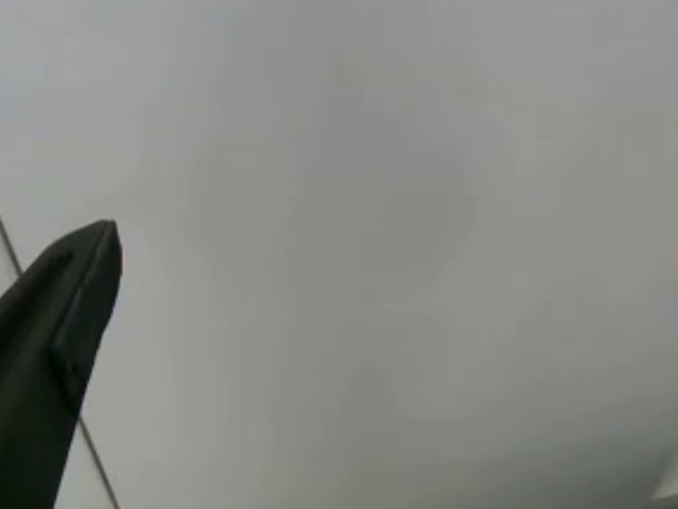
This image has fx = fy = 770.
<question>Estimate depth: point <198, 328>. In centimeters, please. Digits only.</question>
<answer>30.6</answer>
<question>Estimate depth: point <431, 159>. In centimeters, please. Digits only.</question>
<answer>28.1</answer>
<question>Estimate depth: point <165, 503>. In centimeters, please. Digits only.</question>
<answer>37.7</answer>
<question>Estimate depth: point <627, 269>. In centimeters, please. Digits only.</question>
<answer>35.5</answer>
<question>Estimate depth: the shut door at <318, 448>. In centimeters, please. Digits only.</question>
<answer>38.2</answer>
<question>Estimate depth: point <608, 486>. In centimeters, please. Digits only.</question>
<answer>50.7</answer>
